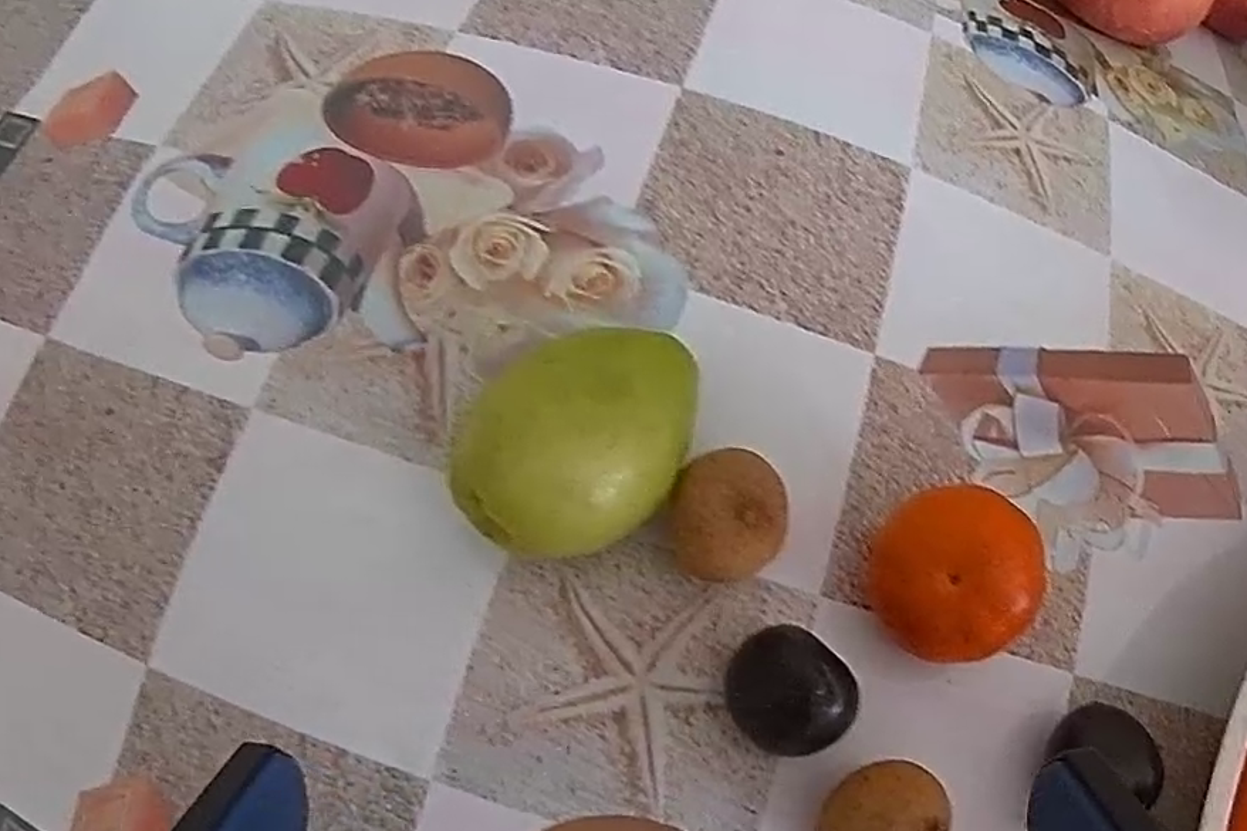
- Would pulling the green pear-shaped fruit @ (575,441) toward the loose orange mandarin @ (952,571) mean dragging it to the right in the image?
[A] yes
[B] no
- A
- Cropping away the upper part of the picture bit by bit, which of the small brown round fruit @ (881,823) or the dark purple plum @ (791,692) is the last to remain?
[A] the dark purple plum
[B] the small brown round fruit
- B
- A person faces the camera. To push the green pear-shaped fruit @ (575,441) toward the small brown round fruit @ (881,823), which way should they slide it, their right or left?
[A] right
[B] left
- B
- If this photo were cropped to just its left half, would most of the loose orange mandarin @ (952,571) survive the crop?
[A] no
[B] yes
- A
